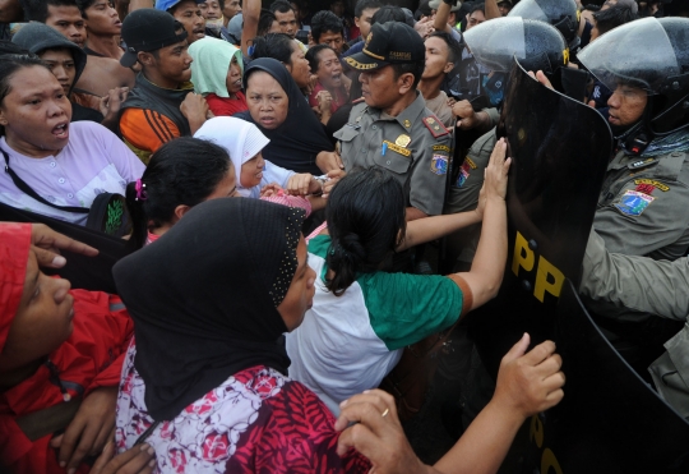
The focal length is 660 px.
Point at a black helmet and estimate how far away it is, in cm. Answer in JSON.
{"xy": [517, 45], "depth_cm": 227.8}
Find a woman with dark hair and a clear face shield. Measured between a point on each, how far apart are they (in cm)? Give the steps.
Woman with dark hair: pixel (379, 297), depth ≈ 163.7 cm
Clear face shield: pixel (498, 42), depth ≈ 236.2 cm
Difference across the image ≈ 95.7 cm
Depth difference = 236.2 - 163.7 = 72.5 cm
Distance = √(difference across the image² + depth difference²) = √(95.7² + 72.5²) = 120.1 cm
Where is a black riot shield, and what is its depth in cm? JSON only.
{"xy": [541, 208], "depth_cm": 150.8}
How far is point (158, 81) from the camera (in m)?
2.653
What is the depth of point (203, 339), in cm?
126.1
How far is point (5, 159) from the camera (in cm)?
192.4
